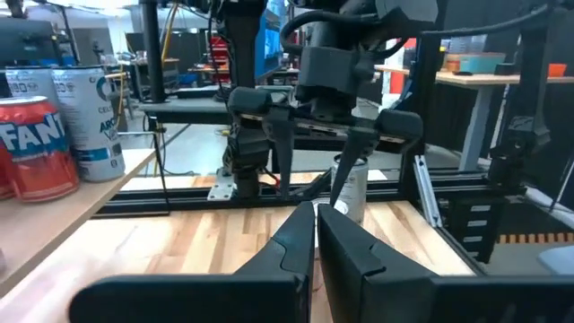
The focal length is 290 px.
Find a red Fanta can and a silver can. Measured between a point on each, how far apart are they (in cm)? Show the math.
Red Fanta can: at (37, 160), depth ≈ 33.6 cm
Silver can: at (82, 85), depth ≈ 36.5 cm
Difference across the image ≈ 10.0 cm
Depth difference = 36.5 - 33.6 = 2.9 cm
Straight-line distance = √(difference across the image² + depth difference²) = √(10.0² + 2.9²) = 10.4 cm
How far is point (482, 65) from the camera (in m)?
2.16
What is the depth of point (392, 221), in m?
0.58
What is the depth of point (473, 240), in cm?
69.5
